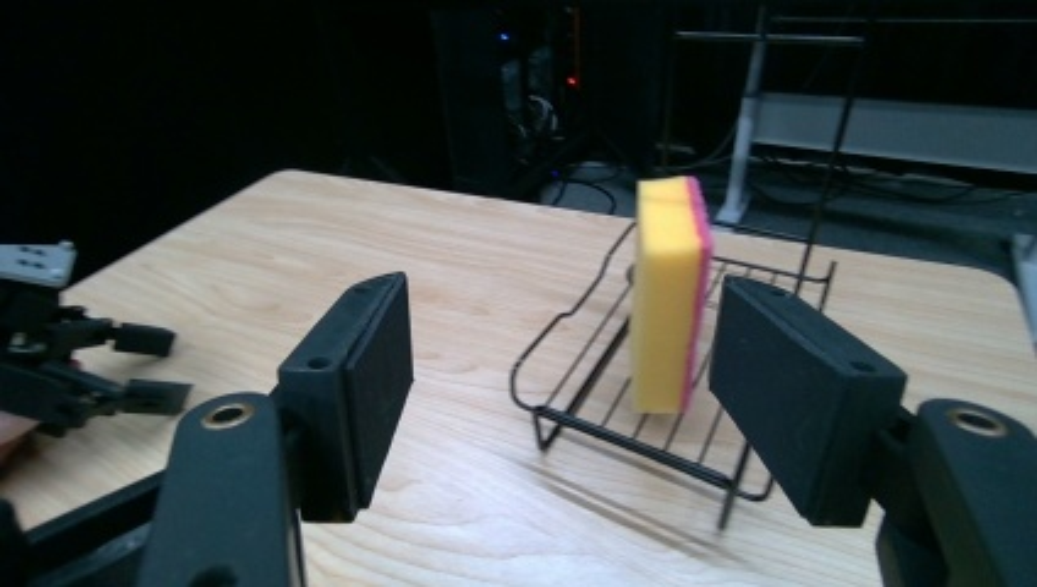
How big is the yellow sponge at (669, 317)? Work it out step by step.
Real span ≈ 12.7 cm
Opposite edges: (665, 413), (677, 176)
Span in pixels = √((677 - 665)² + (413 - 176)²) = 237 px
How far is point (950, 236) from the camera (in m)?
1.49
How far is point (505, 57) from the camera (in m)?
1.74
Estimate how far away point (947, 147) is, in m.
1.35
